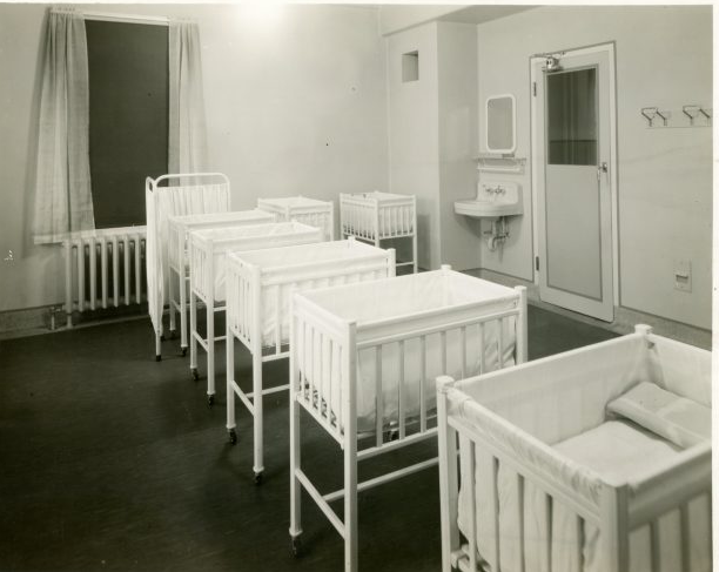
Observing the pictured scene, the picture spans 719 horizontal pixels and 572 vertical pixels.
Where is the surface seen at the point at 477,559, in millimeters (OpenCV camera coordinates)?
(242, 561, 1293)

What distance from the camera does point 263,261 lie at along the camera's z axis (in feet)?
9.21

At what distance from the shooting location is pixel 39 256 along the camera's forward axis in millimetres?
4226

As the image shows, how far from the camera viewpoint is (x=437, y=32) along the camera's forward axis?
4.73m

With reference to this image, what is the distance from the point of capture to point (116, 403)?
306cm

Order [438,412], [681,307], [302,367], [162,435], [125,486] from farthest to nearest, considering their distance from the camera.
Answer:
1. [681,307]
2. [162,435]
3. [125,486]
4. [302,367]
5. [438,412]

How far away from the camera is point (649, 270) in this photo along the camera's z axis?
12.2ft

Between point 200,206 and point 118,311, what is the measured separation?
3.21 feet

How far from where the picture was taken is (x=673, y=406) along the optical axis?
151 centimetres

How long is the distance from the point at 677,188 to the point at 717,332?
2.65 meters

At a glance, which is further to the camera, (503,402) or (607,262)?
(607,262)

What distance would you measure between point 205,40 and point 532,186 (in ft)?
8.51

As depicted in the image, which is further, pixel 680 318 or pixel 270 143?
pixel 270 143

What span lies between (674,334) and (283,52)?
340cm

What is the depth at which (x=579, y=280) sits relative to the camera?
4247mm

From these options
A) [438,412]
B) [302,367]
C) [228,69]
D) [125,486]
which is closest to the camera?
[438,412]

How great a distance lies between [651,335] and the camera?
5.19ft

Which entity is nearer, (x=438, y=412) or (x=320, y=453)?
(x=438, y=412)

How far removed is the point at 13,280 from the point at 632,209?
157 inches

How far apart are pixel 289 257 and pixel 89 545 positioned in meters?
1.40

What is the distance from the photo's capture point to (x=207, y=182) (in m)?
4.62

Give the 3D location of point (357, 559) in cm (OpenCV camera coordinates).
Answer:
(-1, 80, 183)

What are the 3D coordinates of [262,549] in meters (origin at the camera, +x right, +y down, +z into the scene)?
(-0.30, 0.81, 1.94)
